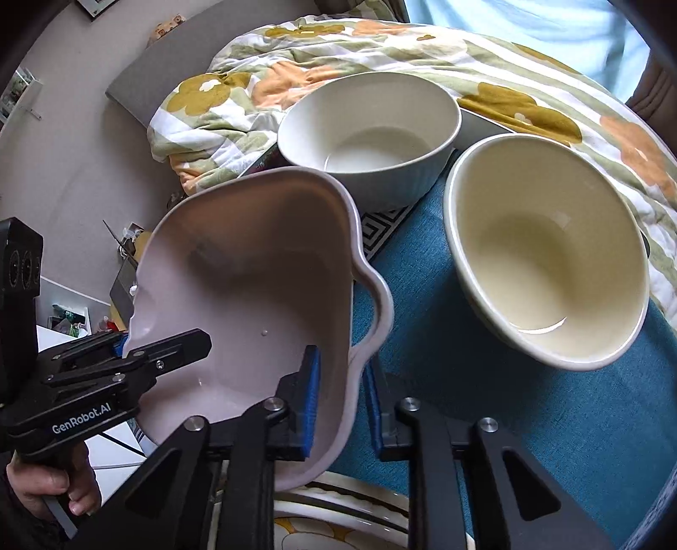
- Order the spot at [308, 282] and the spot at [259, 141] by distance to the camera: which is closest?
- The spot at [308, 282]
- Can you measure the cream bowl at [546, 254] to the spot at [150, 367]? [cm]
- About 23.0cm
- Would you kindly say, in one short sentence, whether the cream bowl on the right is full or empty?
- The cream bowl on the right is empty.
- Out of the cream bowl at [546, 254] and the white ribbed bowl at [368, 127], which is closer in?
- The cream bowl
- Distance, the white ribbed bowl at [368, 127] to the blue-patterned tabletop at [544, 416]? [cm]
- About 23.2cm
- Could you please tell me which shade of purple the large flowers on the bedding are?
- They're orange and mustard yellow, not purple.
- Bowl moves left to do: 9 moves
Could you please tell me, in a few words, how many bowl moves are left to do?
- 9 moves
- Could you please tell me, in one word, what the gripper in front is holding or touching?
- Basin
